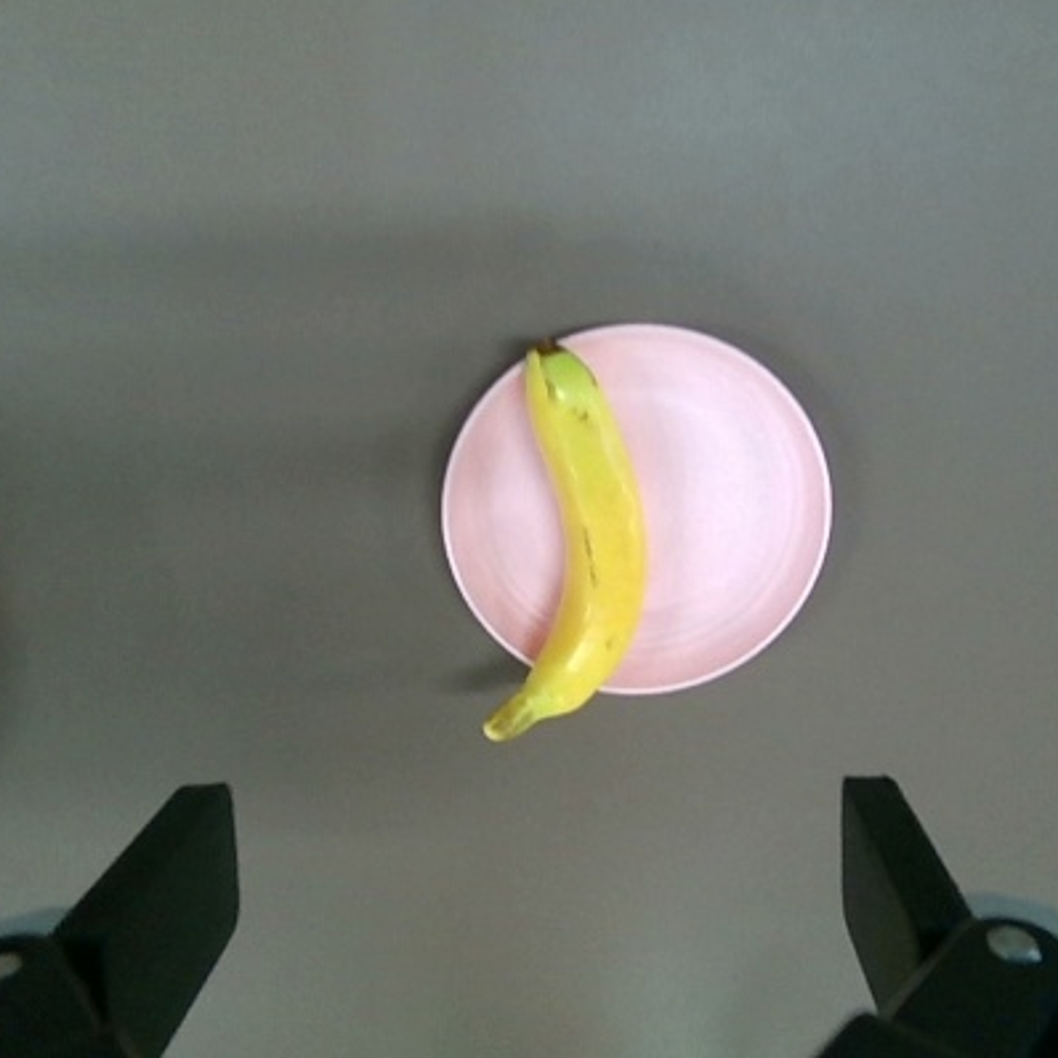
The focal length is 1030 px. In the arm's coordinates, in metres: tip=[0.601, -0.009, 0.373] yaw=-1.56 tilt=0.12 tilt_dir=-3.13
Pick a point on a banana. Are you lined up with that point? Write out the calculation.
Banana: pixel (580, 439)
Where the gripper would land: (576, 390)
Offset right in the picture: about 0.002 m
Offset up in the picture: about -0.024 m
Picture right, in the arm's axes = (cos(yaw), sin(yaw)) = (cos(-1.56), sin(-1.56)) = (0.011, -1.000)
Picture up, in the arm's axes = (-sin(yaw), cos(yaw)) = (1.000, 0.011)
Move = offset right * picture right + offset up * picture up = 0.002 * (0.011, -1.000) + (-0.024) * (1.000, 0.011) = (-0.024, -0.002) m
New position = tip + move = (0.601, -0.009) + (-0.024, -0.002) = (0.577, -0.011) m
Distance to move = sqrt((-0.024)^2 + (-0.002)^2) = 0.024 m
Lined up (within 0.02 m)? 0.024 >= 0.02, so no
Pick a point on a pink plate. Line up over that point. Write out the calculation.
Pink plate: pixel (727, 458)
Where the gripper would land: (576, 390)
Offset right in the picture: about 0.076 m
Offset up in the picture: about -0.045 m
Picture right, in the arm's axes = (cos(yaw), sin(yaw)) = (cos(-1.56), sin(-1.56)) = (0.011, -1.000)
Picture up, in the arm's axes = (-sin(yaw), cos(yaw)) = (1.000, 0.011)
Move = offset right * picture right + offset up * picture up = 0.076 * (0.011, -1.000) + (-0.045) * (1.000, 0.011) = (-0.044, -0.076) m
New position = tip + move = (0.601, -0.009) + (-0.044, -0.076) = (0.557, -0.085) m
Distance to move = sqrt((-0.044)^2 + (-0.076)^2) = 0.088 m
Lined up to begin with (within 0.02 m)? 0.088 >= 0.02, so no
